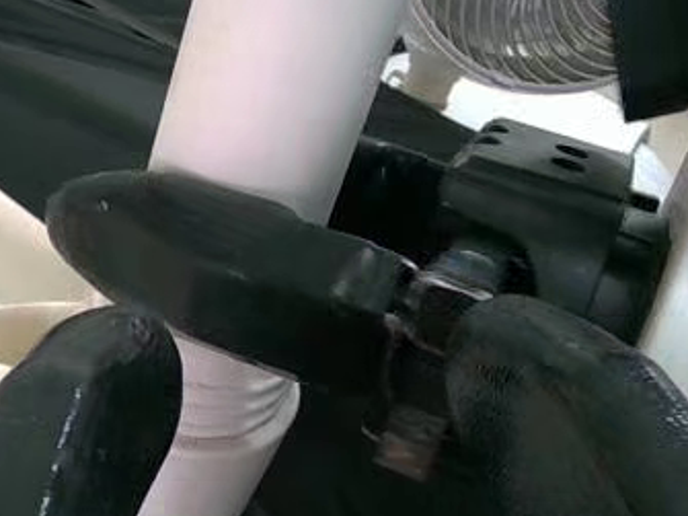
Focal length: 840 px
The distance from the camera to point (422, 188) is 16.4cm.
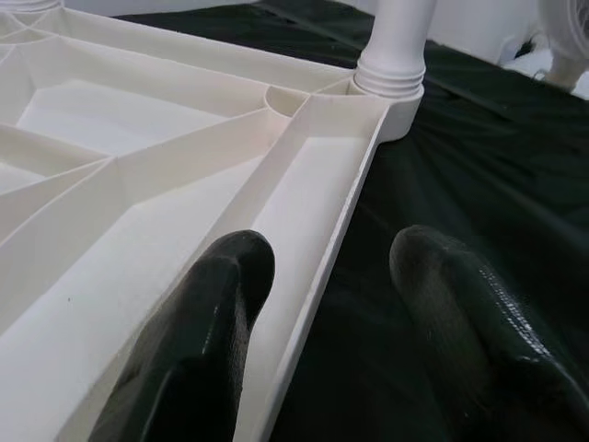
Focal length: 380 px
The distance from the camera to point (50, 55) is 26.6cm.
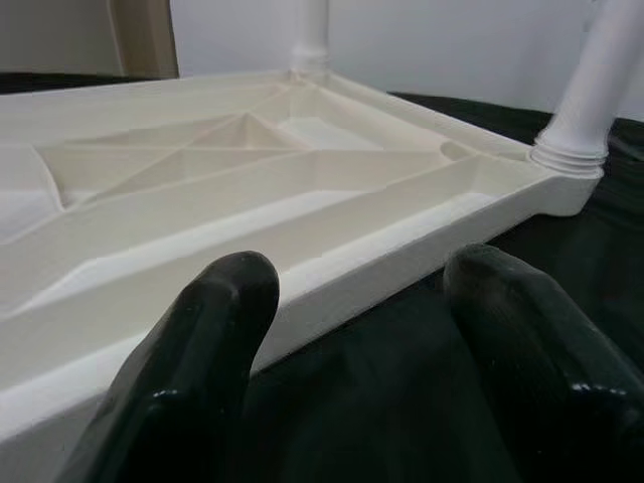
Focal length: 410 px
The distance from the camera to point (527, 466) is 6.7cm.
